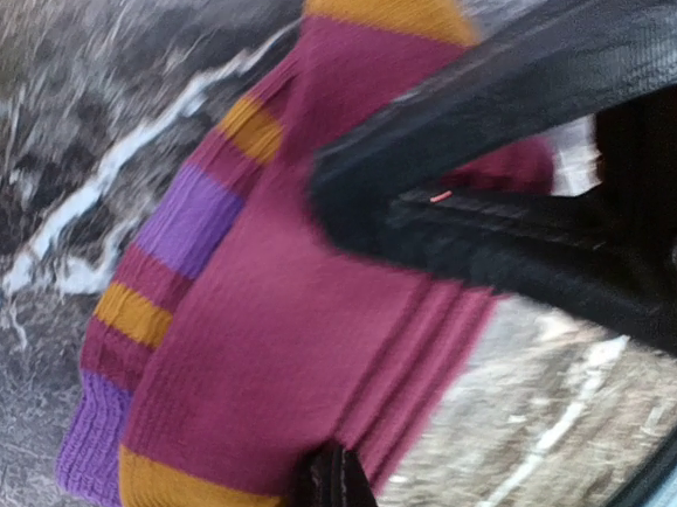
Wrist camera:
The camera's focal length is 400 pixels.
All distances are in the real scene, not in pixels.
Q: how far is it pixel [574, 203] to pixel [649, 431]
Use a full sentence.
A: The real-world distance between pixel [574, 203] and pixel [649, 431] is approximately 18.4 cm.
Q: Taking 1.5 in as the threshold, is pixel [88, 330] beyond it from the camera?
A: Yes.
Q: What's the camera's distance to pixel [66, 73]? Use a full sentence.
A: The distance from the camera to pixel [66, 73] is 8.0 cm.
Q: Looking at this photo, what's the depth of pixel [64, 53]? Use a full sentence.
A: In camera coordinates, pixel [64, 53] has a depth of 8.0 cm.
